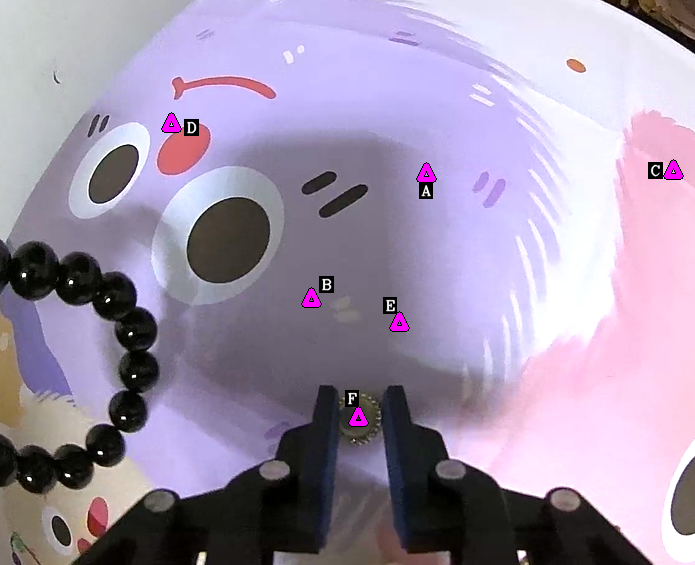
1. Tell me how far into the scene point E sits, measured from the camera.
About 13.8 centimetres
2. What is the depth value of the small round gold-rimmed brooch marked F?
About 12.8 centimetres
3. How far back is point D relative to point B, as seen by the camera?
About 4.4 centimetres
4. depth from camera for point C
About 13.8 centimetres
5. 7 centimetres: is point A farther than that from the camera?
Yes
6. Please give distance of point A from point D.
About 14.8 centimetres
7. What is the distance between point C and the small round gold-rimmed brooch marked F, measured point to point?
About 20.1 centimetres
